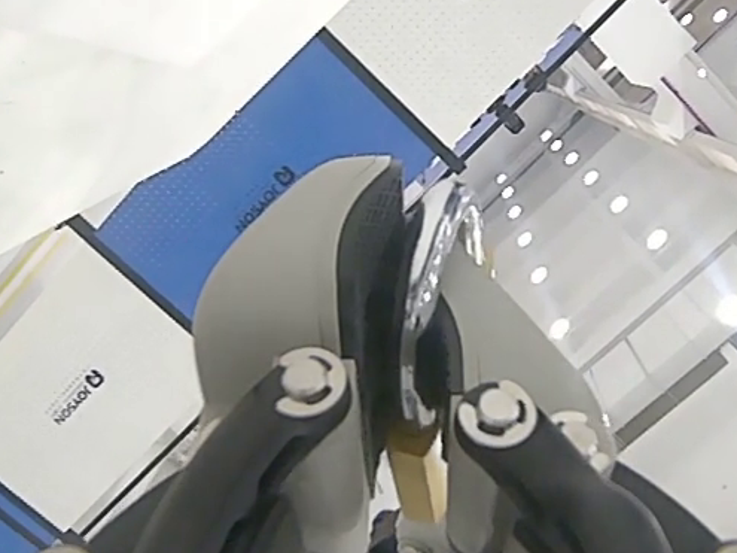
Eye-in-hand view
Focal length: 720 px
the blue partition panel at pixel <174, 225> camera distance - 364.8 cm
